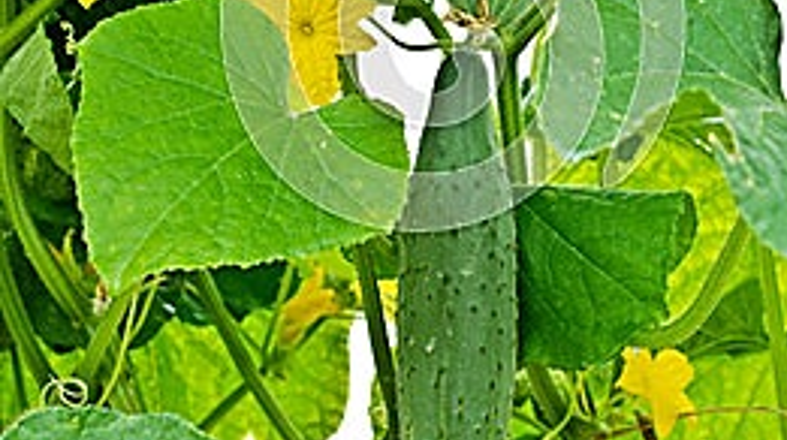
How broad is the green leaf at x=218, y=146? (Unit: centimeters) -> 9.3 cm
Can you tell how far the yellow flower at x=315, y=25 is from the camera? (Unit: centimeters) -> 99.2 cm
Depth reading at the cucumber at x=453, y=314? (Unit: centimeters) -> 92.7 cm
